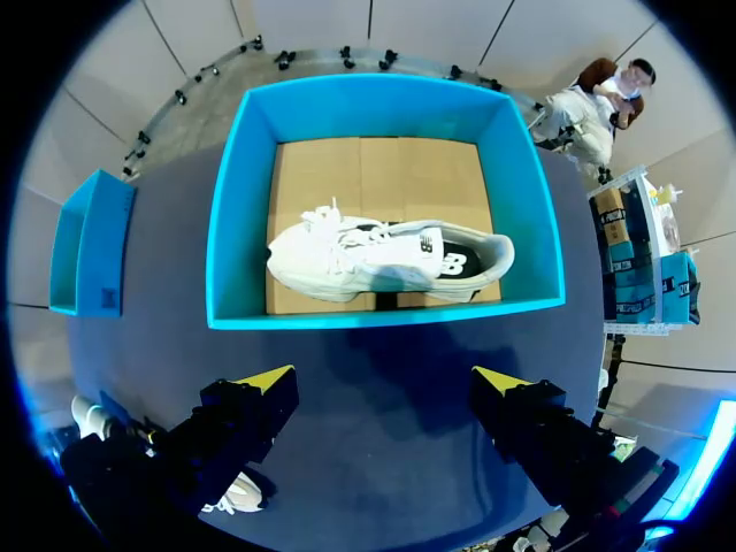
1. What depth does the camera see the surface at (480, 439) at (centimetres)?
33.0 centimetres
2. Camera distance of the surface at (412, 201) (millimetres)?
352 millimetres
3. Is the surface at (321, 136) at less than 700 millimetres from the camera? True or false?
true
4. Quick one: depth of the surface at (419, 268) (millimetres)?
227 millimetres
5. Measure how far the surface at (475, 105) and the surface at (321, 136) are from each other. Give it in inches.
9.8 inches
